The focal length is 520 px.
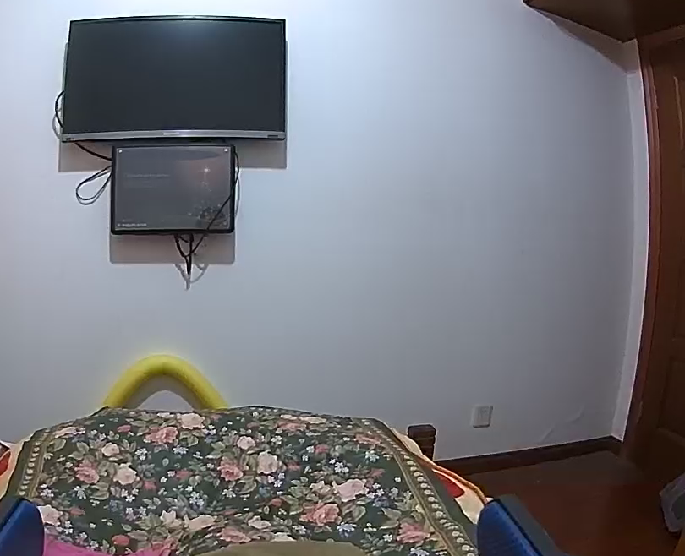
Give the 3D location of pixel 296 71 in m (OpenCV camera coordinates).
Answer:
(-0.141, -0.740, 1.750)

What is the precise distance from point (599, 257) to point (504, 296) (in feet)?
1.934

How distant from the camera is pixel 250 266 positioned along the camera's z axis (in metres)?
1.747

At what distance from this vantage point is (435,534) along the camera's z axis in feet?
2.204

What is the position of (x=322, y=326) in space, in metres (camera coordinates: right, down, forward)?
(-0.070, 0.172, 1.842)

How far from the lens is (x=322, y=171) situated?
5.909 ft

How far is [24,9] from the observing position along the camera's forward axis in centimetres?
143.4

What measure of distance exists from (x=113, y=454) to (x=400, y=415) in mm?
1312

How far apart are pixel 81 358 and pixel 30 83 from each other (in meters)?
0.996

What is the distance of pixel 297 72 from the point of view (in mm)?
1750

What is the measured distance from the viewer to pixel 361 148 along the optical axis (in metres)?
1.838

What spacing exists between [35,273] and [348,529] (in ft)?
4.520

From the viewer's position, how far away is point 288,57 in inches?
68.36

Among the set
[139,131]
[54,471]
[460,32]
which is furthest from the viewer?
[460,32]

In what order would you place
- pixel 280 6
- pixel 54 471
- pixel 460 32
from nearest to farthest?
1. pixel 54 471
2. pixel 280 6
3. pixel 460 32

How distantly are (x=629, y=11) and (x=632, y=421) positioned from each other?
6.227 ft

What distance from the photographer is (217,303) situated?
1721mm

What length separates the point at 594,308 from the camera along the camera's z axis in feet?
7.346

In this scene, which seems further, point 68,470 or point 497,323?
point 497,323

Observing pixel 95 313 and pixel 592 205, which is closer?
pixel 95 313

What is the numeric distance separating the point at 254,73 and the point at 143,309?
878mm

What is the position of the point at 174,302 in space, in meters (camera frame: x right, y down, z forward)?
(-0.559, 0.077, 1.678)

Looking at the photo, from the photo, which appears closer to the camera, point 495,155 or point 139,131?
point 139,131
